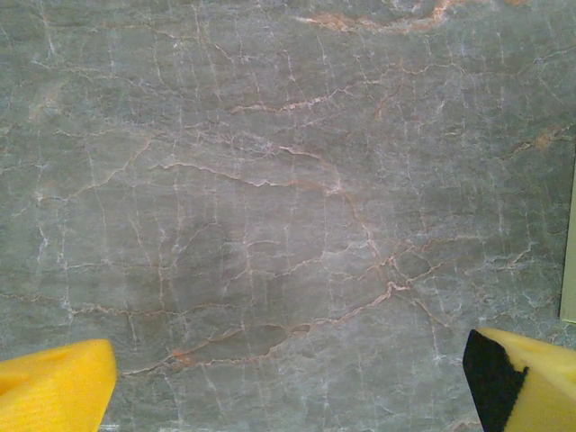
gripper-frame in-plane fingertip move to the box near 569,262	19.2cm to the right, then 6.1cm down
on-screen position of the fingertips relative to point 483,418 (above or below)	above
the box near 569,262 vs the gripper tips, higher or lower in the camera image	higher
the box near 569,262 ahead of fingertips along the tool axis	13.6cm
